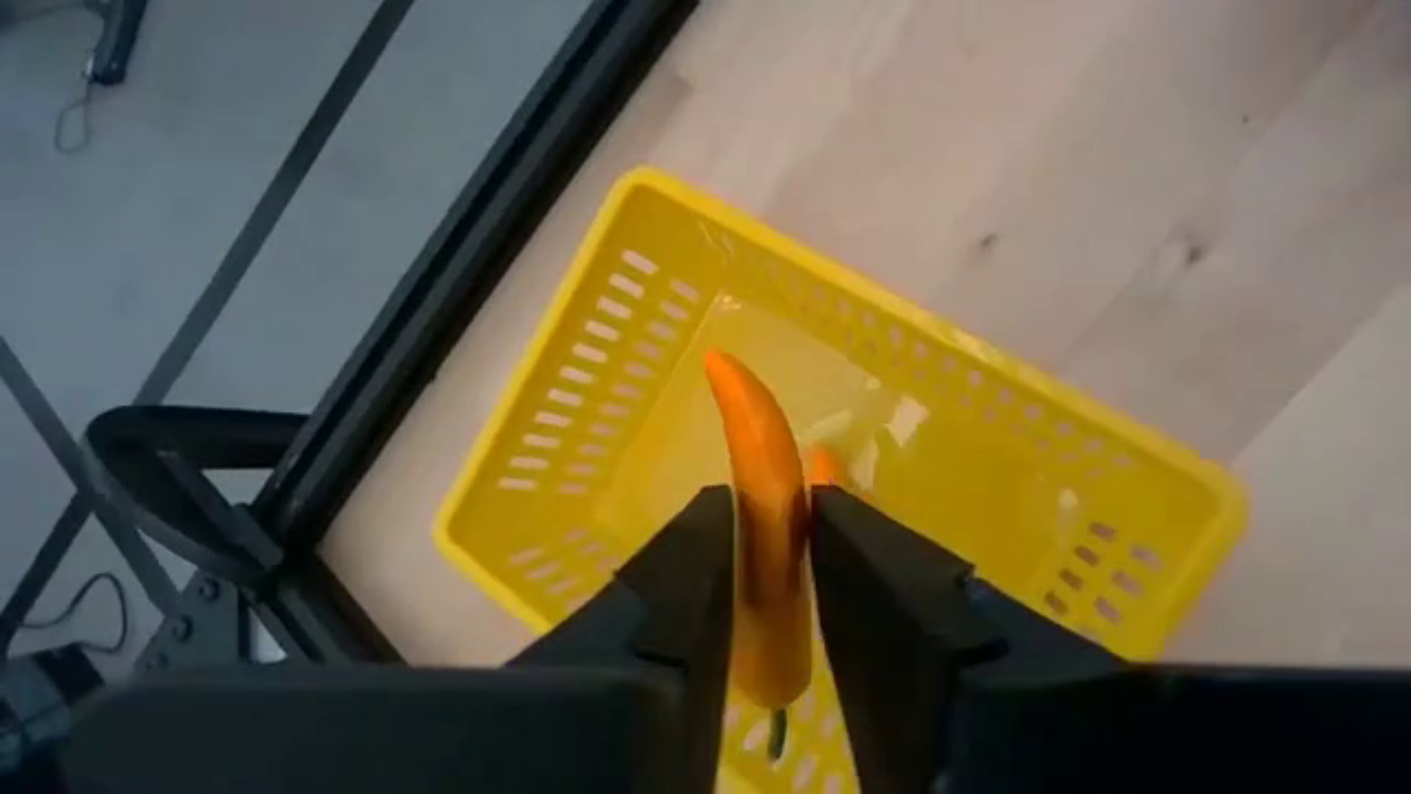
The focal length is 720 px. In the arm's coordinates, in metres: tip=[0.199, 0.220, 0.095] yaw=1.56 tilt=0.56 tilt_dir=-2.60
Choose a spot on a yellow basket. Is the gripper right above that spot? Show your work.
Yellow basket: pixel (578, 420)
Going straight down, the gripper lands at: (777, 529)
Gap right in the picture ≈ -0.076 m
Gap up in the picture ≈ 0.026 m
Picture right, in the arm's axes = (cos(yaw), sin(yaw)) = (cos(1.56), sin(1.56)) = (0.011, 1.000)
Picture up, in the arm's axes = (-sin(yaw), cos(yaw)) = (-1.000, 0.011)
Move = gap right × picture right + gap up × picture up = -0.076 × (0.011, 1.000) + 0.026 × (-1.000, 0.011) = (-0.027, -0.076) m
New position = tip + move = (0.199, 0.220) + (-0.027, -0.076) = (0.172, 0.144) m
Length of the move = √((-0.027)² + (-0.076)²) = 0.081 m
Lined up (within 0.02 m)? 0.081 ≥ 0.02, so no
